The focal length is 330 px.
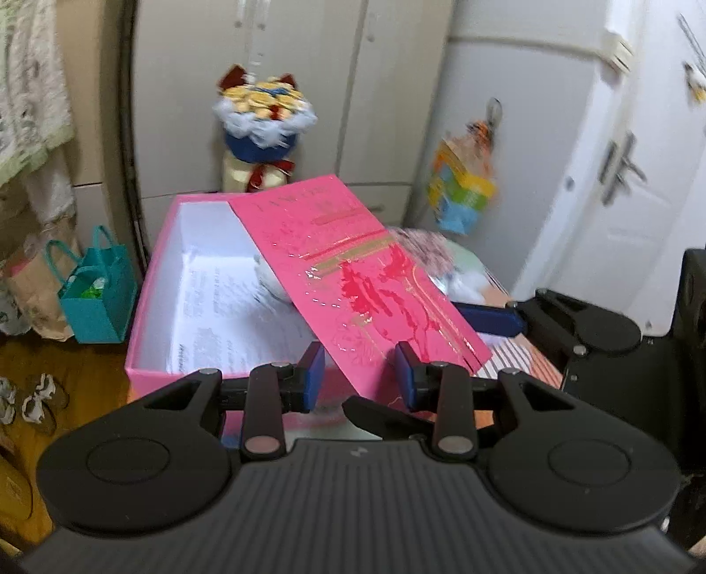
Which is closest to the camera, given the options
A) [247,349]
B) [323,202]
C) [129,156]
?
[323,202]

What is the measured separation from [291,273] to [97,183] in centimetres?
117.7

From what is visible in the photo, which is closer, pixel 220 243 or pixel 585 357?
pixel 585 357

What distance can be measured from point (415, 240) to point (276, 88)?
1.809 feet

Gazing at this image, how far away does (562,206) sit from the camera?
2.357 ft

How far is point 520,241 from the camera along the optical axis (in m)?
0.83

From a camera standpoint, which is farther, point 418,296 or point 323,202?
point 323,202

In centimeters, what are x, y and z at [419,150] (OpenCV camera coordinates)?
(25.2, -48.4, 123.7)

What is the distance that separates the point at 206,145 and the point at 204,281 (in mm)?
679

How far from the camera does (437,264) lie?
48.2 cm

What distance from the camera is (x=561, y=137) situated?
655 mm

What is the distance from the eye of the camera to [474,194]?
87.8cm

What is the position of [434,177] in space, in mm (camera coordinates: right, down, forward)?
(261, -316, 1053)

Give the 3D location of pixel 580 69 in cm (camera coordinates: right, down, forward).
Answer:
(54.4, -48.9, 54.4)

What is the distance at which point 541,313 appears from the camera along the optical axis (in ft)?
0.59

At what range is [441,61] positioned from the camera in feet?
3.34

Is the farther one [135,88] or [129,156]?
[129,156]

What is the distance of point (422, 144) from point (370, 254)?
1159 millimetres

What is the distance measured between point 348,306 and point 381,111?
3.507 ft

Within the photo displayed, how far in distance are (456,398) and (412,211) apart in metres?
1.37

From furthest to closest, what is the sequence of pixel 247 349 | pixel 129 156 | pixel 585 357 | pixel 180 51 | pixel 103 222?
pixel 103 222, pixel 129 156, pixel 180 51, pixel 247 349, pixel 585 357

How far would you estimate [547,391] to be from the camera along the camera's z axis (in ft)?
0.25

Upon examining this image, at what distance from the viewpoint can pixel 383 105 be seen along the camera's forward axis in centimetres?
105.9
